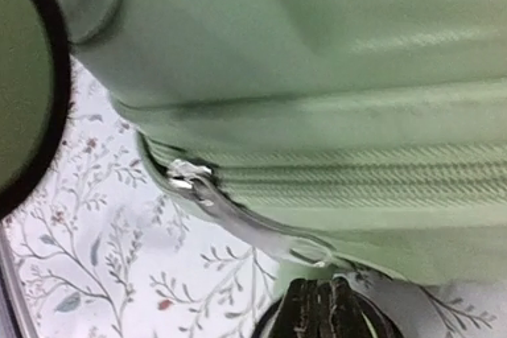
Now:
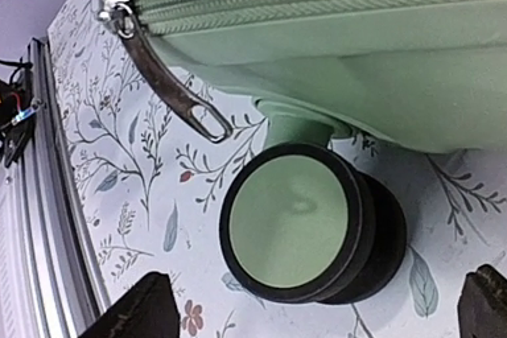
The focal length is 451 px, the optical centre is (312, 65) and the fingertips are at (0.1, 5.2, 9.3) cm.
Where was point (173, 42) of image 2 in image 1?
[253, 211]
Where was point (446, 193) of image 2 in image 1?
[441, 316]
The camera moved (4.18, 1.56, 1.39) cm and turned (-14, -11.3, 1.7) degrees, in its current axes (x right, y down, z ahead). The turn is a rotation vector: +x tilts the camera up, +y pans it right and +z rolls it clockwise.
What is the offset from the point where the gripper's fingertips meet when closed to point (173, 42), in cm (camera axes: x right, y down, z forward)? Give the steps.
Match in image 1: (253, 211)
Lens distortion: small
Without the rotation = (253, 211) rotated by (14, 11.3, -1.7) degrees = (346, 96)
Disparity in x = 346 - 173 = 173 px
Pixels from centre = 346 - 312 = 34 px
Depth = (focal length · move right - pixels from centre · move ahead) / disparity = (451 · 4.18 - 34 · 1.39) / 173 = (1885.18 - 47.26) / 173 = 1837.92 / 173 = 10.6 cm
Right of the camera = (x - centre x) · depth / focal length = (173 - 312) · 10.6 / 451 = -3.3 cm
Down from the camera = (y - centre y) · depth / focal length = (42 - 65) · 10.6 / 451 = -0.5 cm
Offset = (right, down, depth) - fingertips = (-3.3, -0.5, 10.6) - (0.1, 5.2, 9.3) = (-3.4, -5.7, 1.3) cm
Between the fingers? no
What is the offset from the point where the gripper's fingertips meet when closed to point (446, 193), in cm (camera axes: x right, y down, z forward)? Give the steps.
Match in image 1: (441, 316)
Lens distortion: too large to triangulate
Estimated depth ≈ 16.1 cm
Right of the camera ≈ 5.1 cm
Down from the camera ≈ 4.9 cm
Offset = (right, down, depth) - fingertips = (5.1, 4.9, 16.1) - (0.1, 5.2, 9.3) = (5.0, -0.3, 6.8) cm
Between the fingers? no
